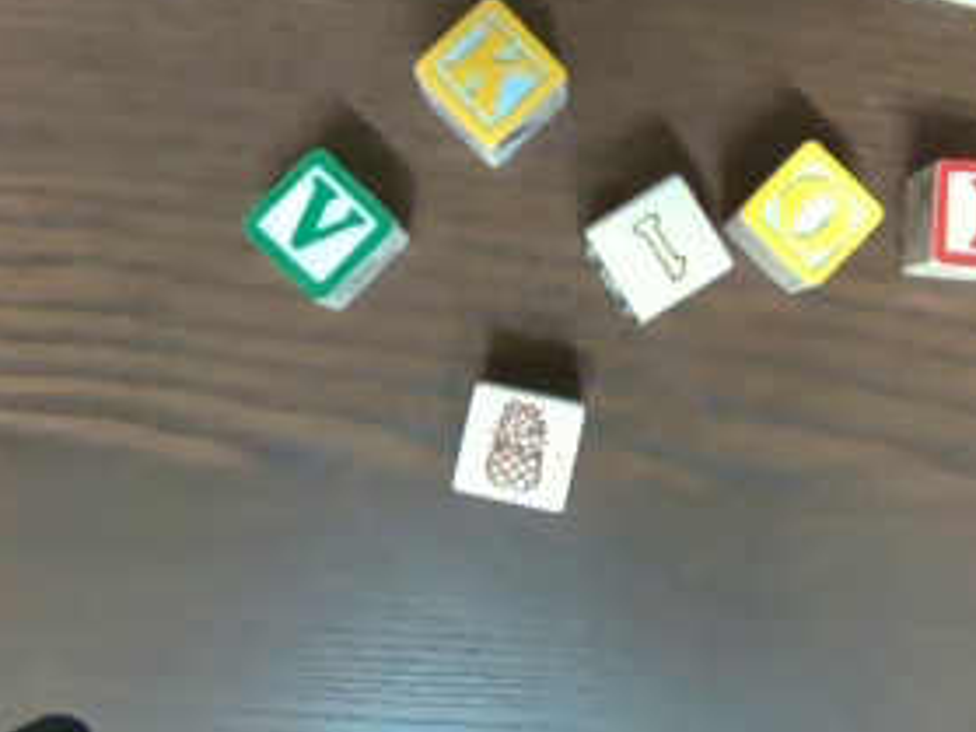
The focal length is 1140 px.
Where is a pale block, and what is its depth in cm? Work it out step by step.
Pixel: (659, 257)
Edges: (608, 280), (709, 218)
Size in pixels = sqrt((709 - 608)**2 + (280 - 218)**2) = 119 px
True size ~ 3.2 cm
Depth = focal length * true size / size in pixels = 1140 * 3.2 / 119 = 30.7 cm
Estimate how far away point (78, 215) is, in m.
0.32
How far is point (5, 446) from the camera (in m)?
0.32
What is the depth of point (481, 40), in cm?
30.3
